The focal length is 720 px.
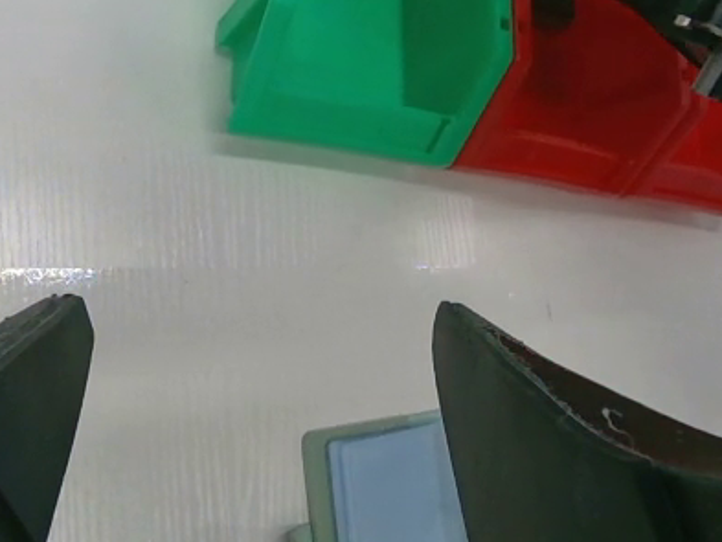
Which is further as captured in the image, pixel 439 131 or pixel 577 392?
pixel 439 131

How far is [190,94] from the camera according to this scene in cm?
33.5

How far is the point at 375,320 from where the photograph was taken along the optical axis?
0.372 meters

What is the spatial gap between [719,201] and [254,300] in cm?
30.9

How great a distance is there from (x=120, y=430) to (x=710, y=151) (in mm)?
421

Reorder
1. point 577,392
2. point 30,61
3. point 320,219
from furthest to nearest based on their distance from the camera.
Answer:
point 320,219, point 30,61, point 577,392

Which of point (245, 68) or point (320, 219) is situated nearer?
point (245, 68)

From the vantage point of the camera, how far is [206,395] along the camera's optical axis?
0.324m

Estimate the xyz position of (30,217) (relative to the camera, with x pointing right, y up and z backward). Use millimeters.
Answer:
(-141, 23, -293)

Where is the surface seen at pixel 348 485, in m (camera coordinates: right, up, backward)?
(-0.007, -0.101, -0.348)

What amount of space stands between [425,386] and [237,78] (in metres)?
0.183

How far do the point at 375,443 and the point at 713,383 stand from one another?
0.259m

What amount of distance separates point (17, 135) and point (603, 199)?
34.4 centimetres

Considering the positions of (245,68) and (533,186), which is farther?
(533,186)

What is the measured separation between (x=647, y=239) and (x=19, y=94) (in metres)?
0.383

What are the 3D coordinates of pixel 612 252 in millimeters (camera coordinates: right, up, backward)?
(154, 12, -463)

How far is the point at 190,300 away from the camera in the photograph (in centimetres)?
32.4

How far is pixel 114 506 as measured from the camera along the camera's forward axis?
298 millimetres

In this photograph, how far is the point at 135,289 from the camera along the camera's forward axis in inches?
12.30

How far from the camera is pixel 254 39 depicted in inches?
11.88

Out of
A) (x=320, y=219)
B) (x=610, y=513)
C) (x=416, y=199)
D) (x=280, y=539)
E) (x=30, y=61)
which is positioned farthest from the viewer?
(x=416, y=199)

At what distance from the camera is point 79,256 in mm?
302

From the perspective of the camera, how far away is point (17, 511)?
0.107 m
